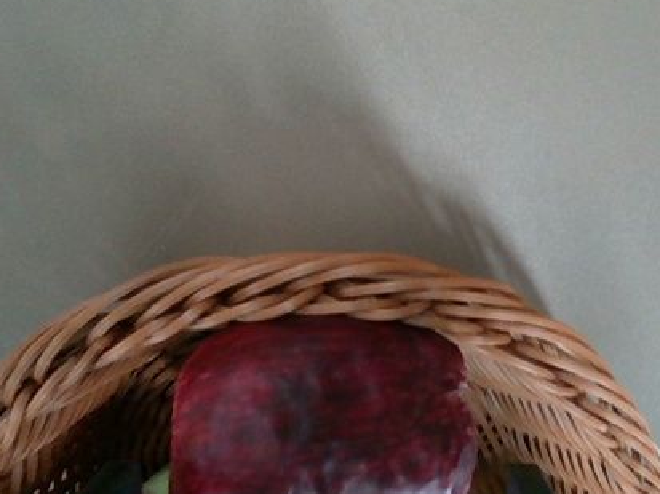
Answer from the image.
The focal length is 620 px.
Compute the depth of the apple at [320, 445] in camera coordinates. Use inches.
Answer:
5.9
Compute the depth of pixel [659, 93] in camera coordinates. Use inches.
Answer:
8.3
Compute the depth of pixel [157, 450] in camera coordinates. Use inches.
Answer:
9.1
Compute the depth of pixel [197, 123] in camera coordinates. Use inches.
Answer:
8.2
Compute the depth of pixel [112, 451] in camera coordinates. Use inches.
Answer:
8.9
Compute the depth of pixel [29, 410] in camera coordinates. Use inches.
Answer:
6.7
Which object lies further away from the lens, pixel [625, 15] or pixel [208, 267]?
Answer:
pixel [625, 15]
